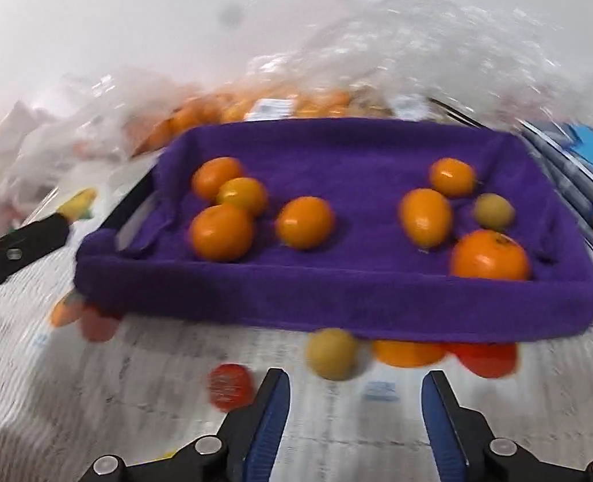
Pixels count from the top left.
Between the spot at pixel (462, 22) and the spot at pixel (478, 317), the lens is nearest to the spot at pixel (478, 317).
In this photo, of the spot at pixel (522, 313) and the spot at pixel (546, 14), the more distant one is the spot at pixel (546, 14).
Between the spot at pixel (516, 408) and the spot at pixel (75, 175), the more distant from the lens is the spot at pixel (75, 175).
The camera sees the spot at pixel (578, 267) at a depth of 16 cm.
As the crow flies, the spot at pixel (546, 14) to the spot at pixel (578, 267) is 40 cm.
